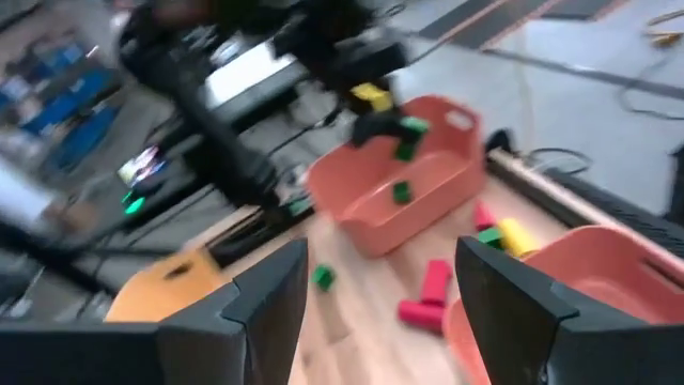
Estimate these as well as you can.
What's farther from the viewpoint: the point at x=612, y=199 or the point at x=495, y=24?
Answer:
the point at x=495, y=24
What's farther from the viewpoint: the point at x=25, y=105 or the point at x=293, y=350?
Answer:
the point at x=25, y=105
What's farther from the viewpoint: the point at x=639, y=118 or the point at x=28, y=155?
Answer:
the point at x=28, y=155
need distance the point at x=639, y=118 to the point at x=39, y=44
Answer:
551 centimetres
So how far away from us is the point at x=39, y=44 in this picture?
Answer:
387 centimetres
